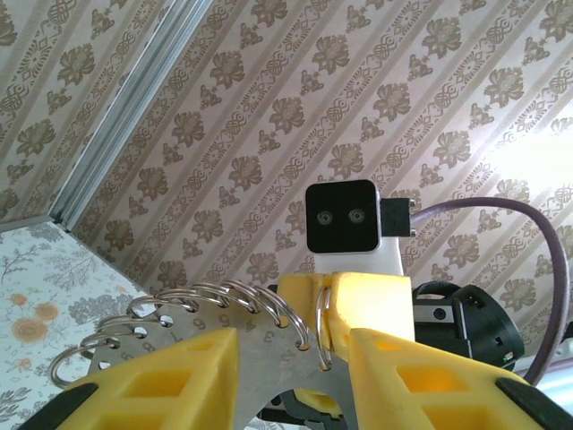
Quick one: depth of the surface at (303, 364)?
11 cm
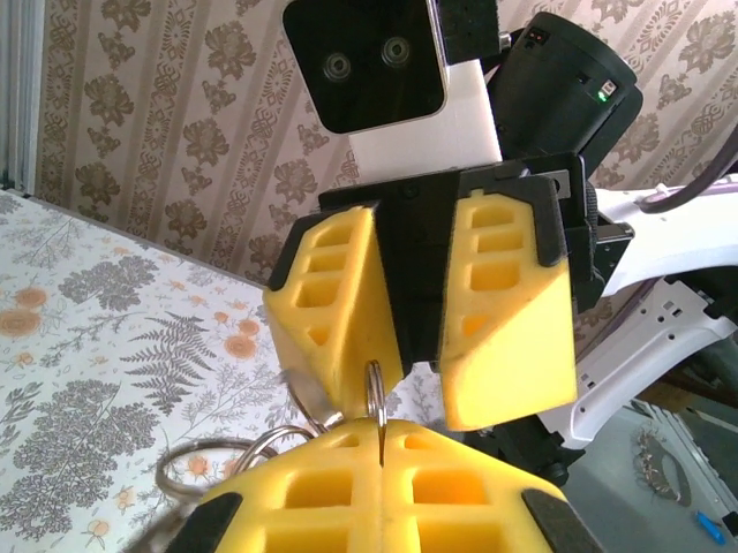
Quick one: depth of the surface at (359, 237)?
12 cm
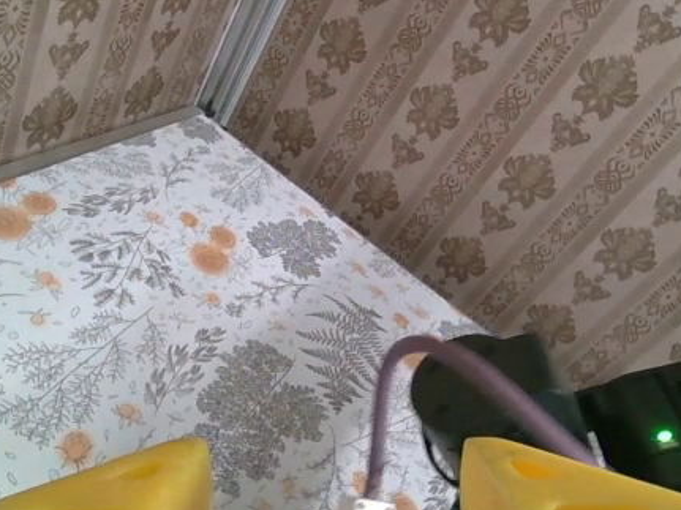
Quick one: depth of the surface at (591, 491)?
7 cm
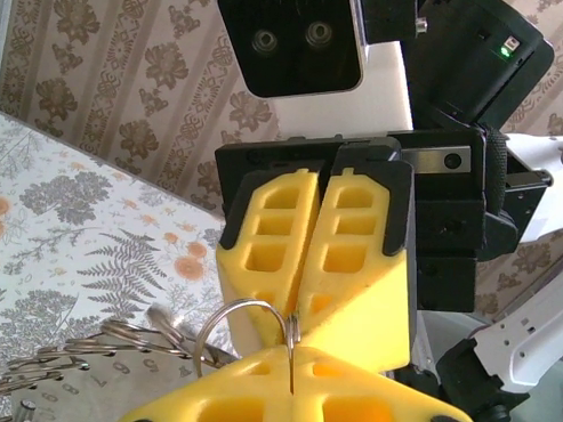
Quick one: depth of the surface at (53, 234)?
53 cm
